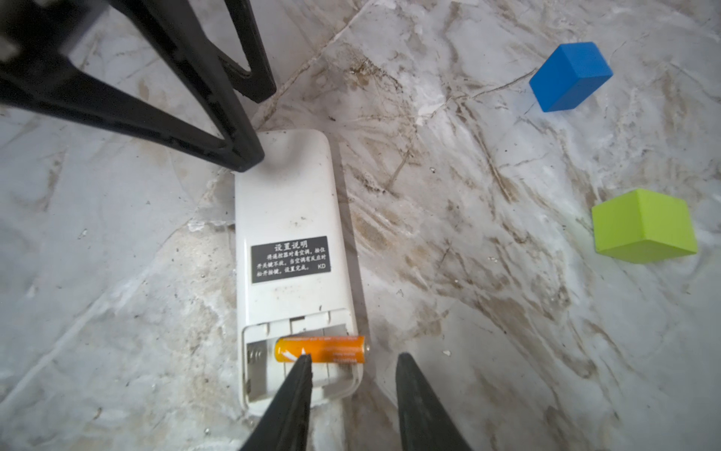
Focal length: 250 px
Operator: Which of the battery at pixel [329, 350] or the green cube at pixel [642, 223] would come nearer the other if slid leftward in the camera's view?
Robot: the green cube
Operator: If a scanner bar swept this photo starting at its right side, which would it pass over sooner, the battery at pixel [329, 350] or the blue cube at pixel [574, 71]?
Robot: the blue cube
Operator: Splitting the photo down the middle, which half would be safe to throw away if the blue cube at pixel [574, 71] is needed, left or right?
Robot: left
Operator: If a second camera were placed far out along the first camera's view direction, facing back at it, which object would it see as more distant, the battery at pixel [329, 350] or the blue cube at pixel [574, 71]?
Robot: the battery
